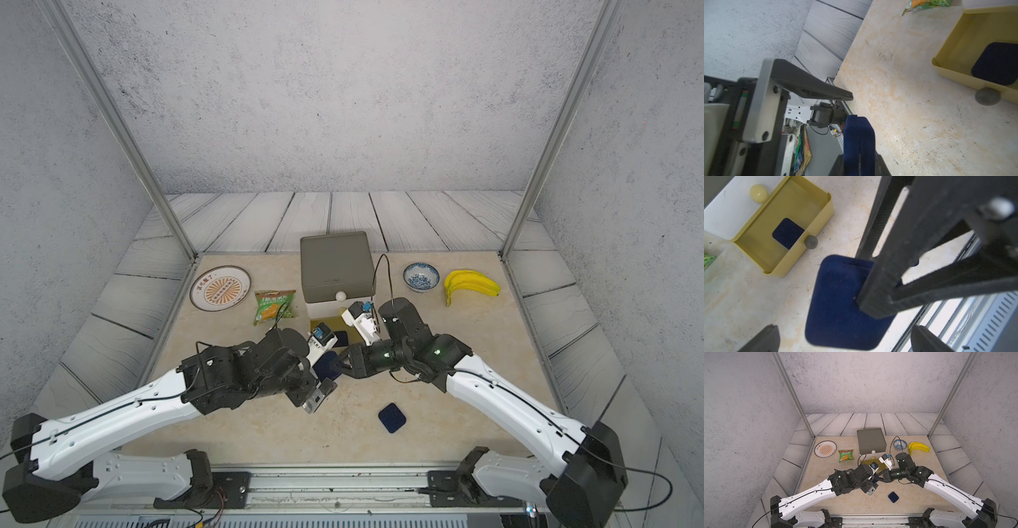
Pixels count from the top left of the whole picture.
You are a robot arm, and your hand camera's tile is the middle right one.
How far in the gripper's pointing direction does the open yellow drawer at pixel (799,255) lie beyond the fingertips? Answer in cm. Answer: about 22 centimeters
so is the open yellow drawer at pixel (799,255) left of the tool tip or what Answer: yes
